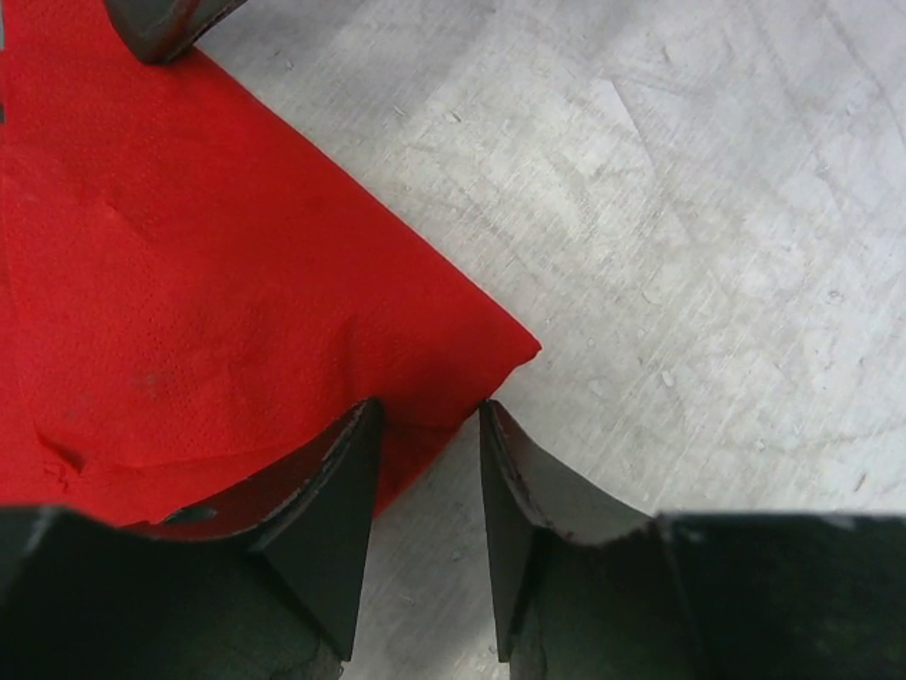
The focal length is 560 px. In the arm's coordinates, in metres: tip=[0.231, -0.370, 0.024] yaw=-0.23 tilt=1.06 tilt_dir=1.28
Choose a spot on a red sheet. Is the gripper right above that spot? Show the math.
Red sheet: at (208, 291)
Going straight down, the gripper lands at: (430, 411)
Error right in the image ≈ -0.060 m
Error up in the image ≈ 0.030 m
Image right, in the arm's axes = (cos(yaw), sin(yaw)) = (cos(-0.23), sin(-0.23)) = (0.974, -0.228)
Image up, in the arm's axes = (-sin(yaw), cos(yaw)) = (0.228, 0.974)
Move = error right * image right + error up * image up = -0.060 * (0.974, -0.228) + 0.030 * (0.228, 0.974) = (-0.052, 0.043) m
New position = tip + move = (0.231, -0.370) + (-0.052, 0.043) = (0.179, -0.327) m
Distance to move = sqrt((-0.052)^2 + 0.043^2) = 0.067 m
Lined up (within 0.02 m)? 0.067 >= 0.02, so no
